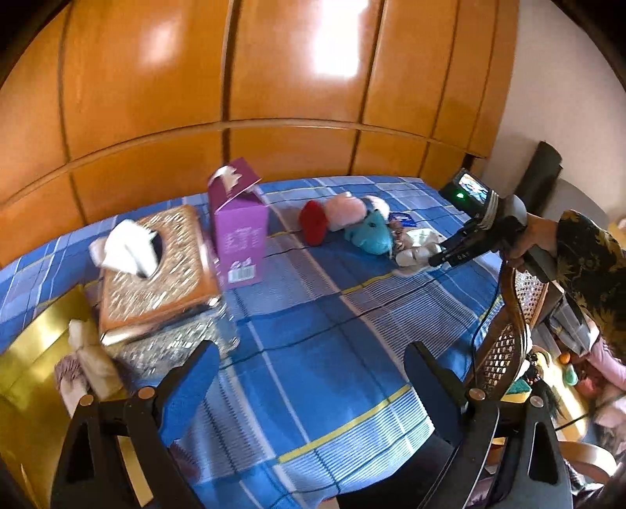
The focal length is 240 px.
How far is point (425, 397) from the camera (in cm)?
8.3
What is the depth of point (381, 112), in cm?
60.8
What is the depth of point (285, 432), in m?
0.187
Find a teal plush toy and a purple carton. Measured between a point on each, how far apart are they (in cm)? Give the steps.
Teal plush toy: pixel (370, 235), depth ≈ 38.4 cm
Purple carton: pixel (238, 212), depth ≈ 24.3 cm
Gap in the image plane ≈ 17.6 cm
Depth gap = 38.4 − 24.3 = 14.1 cm
Total distance = √(gap in the image plane² + depth gap²) = √(17.6² + 14.1²) = 22.6 cm
